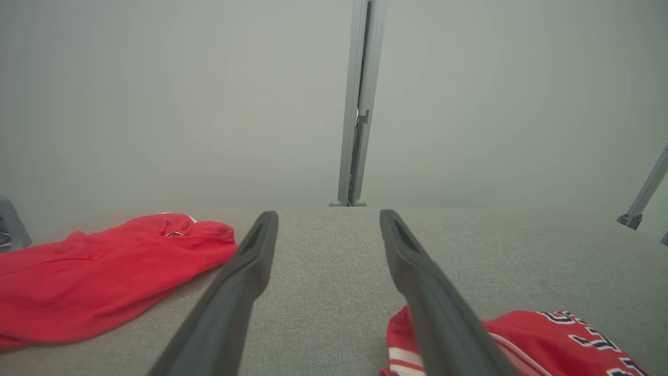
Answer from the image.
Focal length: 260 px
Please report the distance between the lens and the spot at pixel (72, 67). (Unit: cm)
Looking through the camera, the spot at pixel (72, 67) is about 55.1 centimetres away.
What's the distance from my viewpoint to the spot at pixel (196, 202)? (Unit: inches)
The estimated depth of the spot at pixel (196, 202) from the camera is 28.3 inches.
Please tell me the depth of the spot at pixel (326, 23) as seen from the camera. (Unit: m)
The distance from the camera to the spot at pixel (326, 23) is 0.563 metres.
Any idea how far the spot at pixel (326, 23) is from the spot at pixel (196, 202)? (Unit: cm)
A straight line from the spot at pixel (326, 23) to the spot at pixel (196, 202) would be 56.6 centimetres long.
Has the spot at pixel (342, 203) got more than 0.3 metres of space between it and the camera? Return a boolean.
true
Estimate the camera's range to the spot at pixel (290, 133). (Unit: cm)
The distance between the lens and the spot at pixel (290, 133) is 66.2 centimetres.
